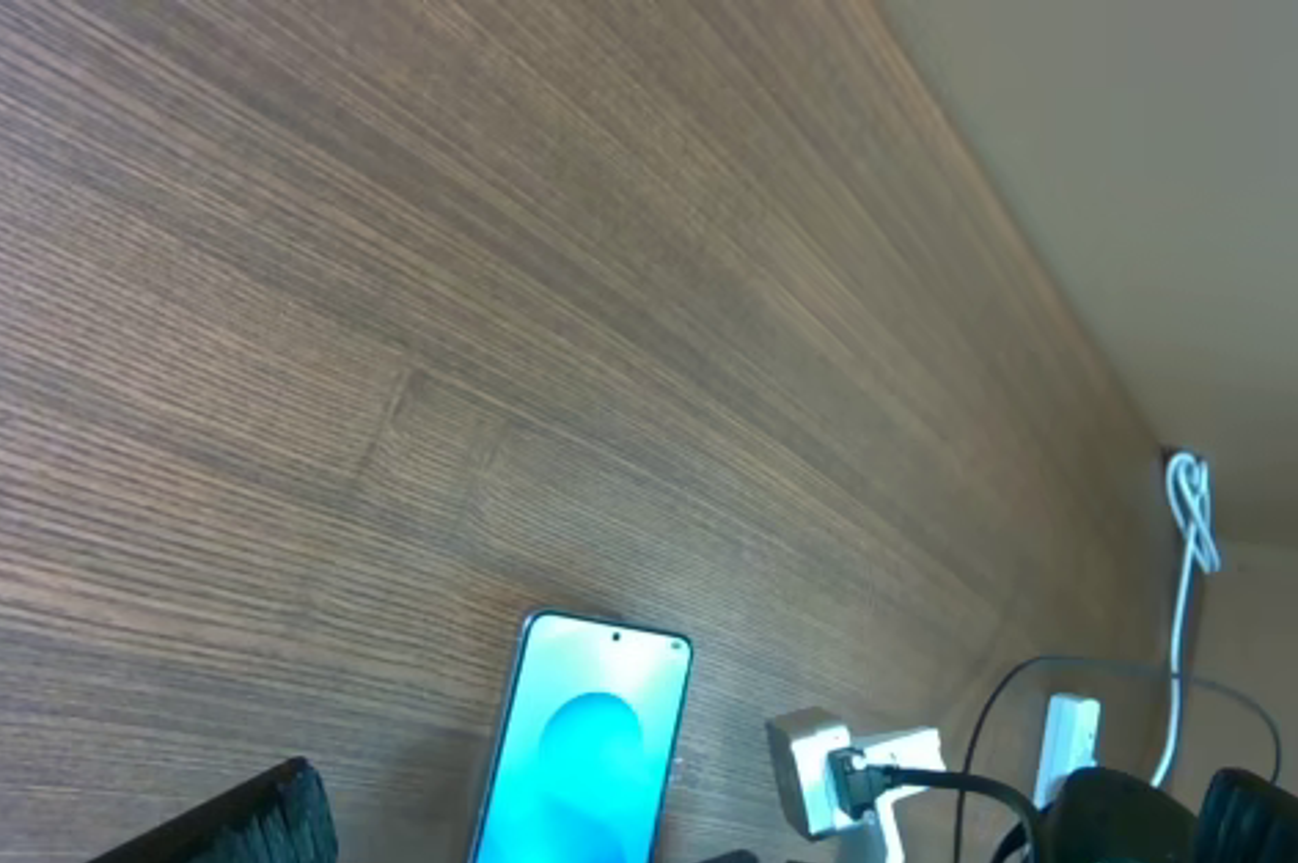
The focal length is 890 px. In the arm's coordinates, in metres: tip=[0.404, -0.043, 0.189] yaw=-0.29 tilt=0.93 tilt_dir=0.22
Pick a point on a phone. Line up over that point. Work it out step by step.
Phone: pixel (600, 671)
Where the gripper would land: (166, 596)
Offset right in the picture: about 0.135 m
Offset up in the picture: about -0.043 m
Picture right, in the arm's axes = (cos(yaw), sin(yaw)) = (cos(-0.29), sin(-0.29)) = (0.958, -0.286)
Picture up, in the arm's axes = (-sin(yaw), cos(yaw)) = (0.286, 0.958)
Move = offset right * picture right + offset up * picture up = 0.135 * (0.958, -0.286) + (-0.043) * (0.286, 0.958) = (0.117, -0.080) m
New position = tip + move = (0.404, -0.043) + (0.117, -0.080) = (0.521, -0.123) m
Length of the move = sqrt(0.117^2 + (-0.080)^2) = 0.142 m
Lined up before the move (within 0.02 m)? 0.142 >= 0.02, so no
